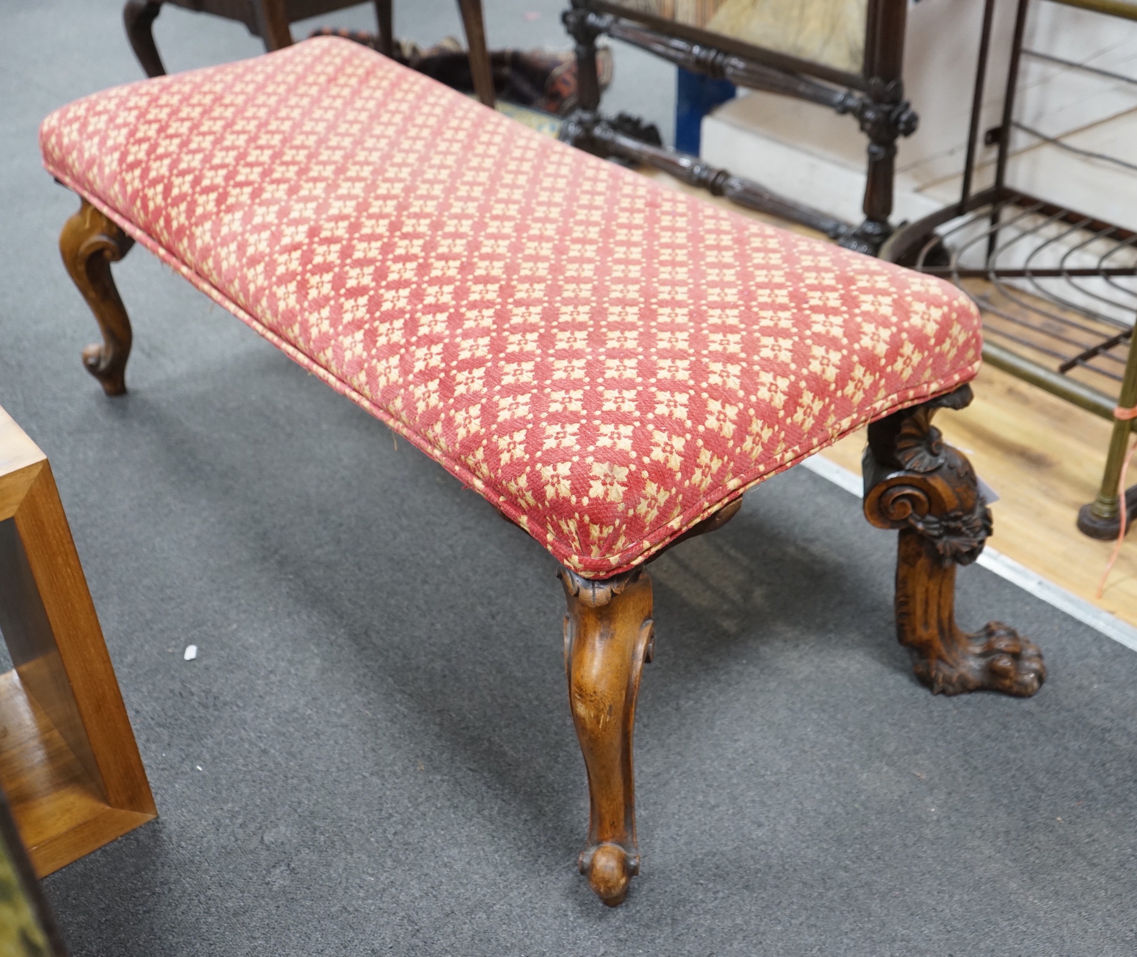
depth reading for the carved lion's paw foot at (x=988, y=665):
1.90 meters
